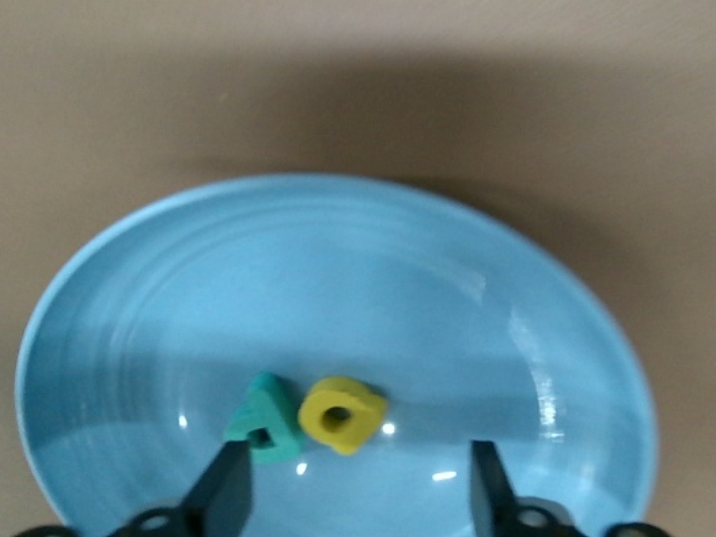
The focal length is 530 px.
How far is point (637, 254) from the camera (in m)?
0.154
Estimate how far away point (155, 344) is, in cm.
17.0
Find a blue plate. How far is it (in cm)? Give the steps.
Position in the image: (497, 286)
Endpoints: (15, 379), (644, 379)
Span in pixels = 644 - 15 = 629 px
True span: about 18.3 cm
Distance = focal length * true span / span in pixels = 530 * 18.3 / 629 = 15.4 cm
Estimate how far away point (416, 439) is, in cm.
18.2
